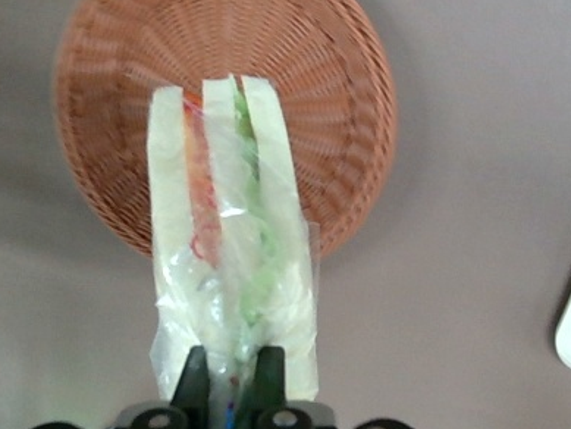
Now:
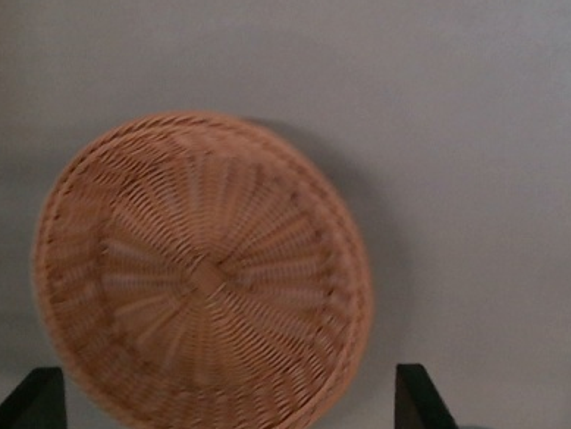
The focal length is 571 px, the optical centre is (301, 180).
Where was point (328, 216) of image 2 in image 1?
[364, 62]
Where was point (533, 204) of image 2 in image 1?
[560, 83]
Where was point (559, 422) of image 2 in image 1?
[539, 292]
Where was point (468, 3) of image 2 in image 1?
out of view
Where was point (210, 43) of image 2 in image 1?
out of view
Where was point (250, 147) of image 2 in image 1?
out of view
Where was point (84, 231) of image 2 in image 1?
[110, 48]
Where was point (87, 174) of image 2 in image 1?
out of view
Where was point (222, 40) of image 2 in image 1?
out of view
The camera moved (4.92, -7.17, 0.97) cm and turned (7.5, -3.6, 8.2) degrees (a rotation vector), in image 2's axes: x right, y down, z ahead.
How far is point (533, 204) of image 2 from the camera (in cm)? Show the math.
Same point in image 1: (560, 83)
Lens distortion: small
With the camera's turn undone = (560, 83) rotated by (-7.5, 3.6, -8.2) degrees = (588, 118)
Disparity in y = 118 − 204 = -86 px
Pixels from centre = 118 − 180 = -62 px
Depth = (focal length × move down − pixels from centre × move ahead) / disparity = (571 × (-7.17) − (-62) × 0.97) / (-86) = (-4094.07 − (-60.14)) / (-86) = -4033.93 / (-86) = 46.9 cm
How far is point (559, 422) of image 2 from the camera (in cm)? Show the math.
Same point in image 1: (539, 292)
Lens distortion: small
With the camera's turn undone = (539, 292) rotated by (-7.5, 3.6, -8.2) degrees = (611, 336)
Disparity in y = 336 − 422 = -86 px
Pixels from centre = 336 − 180 = 156 px
Depth = (focal length × move down − pixels from centre × move ahead) / disparity = (571 × (-7.17) − 156 × 0.97) / (-86) = (-4094.07 − 151.32) / (-86) = -4245.39 / (-86) = 49.4 cm
